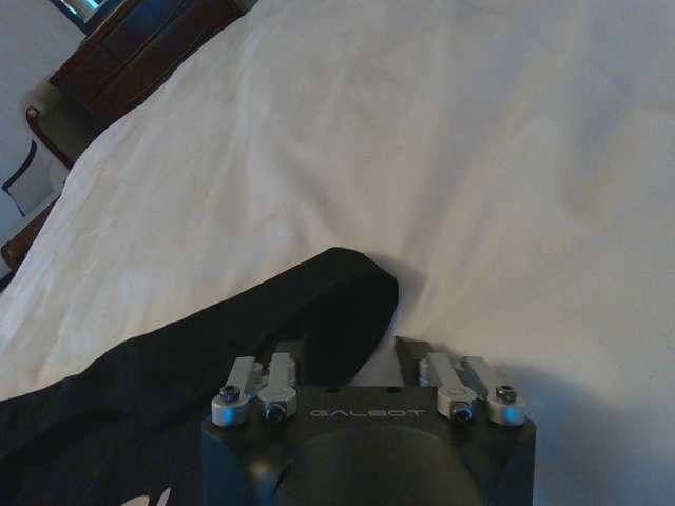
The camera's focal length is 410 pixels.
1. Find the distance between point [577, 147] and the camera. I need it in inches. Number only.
8.0
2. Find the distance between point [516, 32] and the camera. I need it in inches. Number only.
11.4
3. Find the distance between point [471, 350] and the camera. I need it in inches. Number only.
7.0
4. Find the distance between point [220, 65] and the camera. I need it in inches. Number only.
32.0
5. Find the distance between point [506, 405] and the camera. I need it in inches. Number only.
4.7
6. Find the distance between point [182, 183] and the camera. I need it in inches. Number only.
19.8
